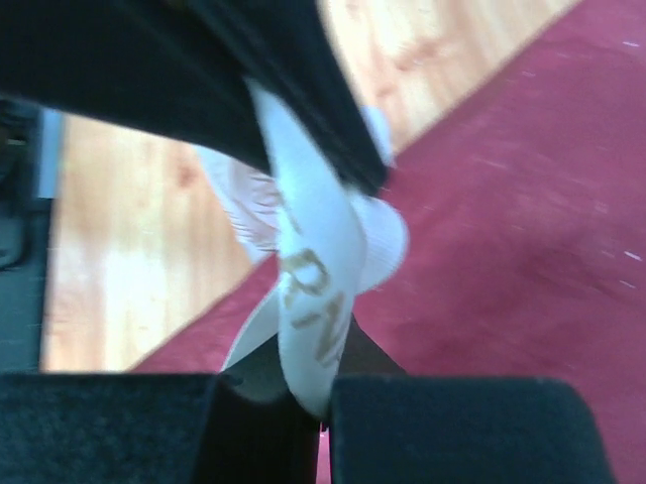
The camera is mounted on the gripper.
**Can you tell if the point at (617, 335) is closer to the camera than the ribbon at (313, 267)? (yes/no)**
No

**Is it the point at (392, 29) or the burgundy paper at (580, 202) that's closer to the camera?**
burgundy paper at (580, 202)

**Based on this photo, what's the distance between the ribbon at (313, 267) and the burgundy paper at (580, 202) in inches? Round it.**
5

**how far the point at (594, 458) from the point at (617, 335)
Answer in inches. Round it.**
5

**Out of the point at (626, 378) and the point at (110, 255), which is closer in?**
point at (626, 378)

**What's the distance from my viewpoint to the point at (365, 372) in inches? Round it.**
3

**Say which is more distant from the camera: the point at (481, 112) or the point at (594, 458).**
point at (481, 112)

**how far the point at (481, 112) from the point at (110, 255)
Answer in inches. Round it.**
10

